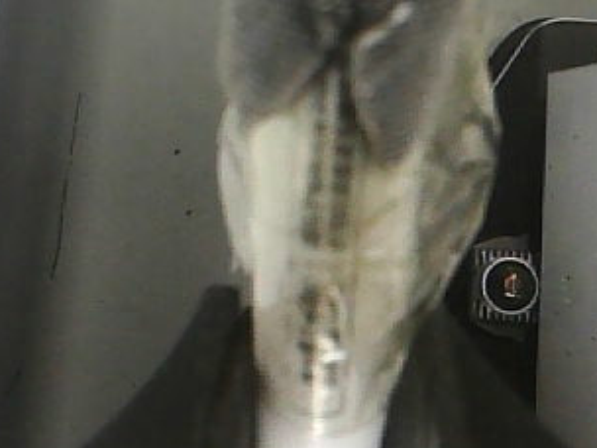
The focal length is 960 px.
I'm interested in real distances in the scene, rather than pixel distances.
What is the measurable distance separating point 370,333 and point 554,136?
2.563 ft

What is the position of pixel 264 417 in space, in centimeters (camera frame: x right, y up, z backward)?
(-0.4, -2.0, -10.4)

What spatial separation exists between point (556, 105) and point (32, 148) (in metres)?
0.56

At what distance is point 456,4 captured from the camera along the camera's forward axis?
77 millimetres

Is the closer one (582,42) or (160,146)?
(582,42)

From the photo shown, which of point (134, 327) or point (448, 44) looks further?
point (134, 327)

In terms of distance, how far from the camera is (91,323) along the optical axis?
103.2 centimetres

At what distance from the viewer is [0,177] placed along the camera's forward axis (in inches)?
41.38

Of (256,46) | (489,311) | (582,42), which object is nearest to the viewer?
(256,46)

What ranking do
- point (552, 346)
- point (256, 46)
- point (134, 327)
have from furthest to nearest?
point (134, 327) → point (552, 346) → point (256, 46)

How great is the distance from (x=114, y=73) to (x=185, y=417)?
100.3 cm

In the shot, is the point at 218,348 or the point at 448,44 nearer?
the point at 448,44

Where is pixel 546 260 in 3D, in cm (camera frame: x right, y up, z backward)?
(21.3, -3.1, -82.7)

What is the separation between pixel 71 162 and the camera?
104.9 centimetres

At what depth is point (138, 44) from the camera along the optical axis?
1.05m

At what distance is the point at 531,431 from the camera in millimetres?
89

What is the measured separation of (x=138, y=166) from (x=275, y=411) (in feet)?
3.15

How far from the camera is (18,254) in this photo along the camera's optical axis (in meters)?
1.04

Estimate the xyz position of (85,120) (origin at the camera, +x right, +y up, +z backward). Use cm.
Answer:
(-23.2, 11.3, -105.2)

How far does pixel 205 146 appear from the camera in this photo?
41.03 inches

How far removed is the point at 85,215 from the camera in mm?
1043

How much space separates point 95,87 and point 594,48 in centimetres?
52.9

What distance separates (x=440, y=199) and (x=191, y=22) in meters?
1.00
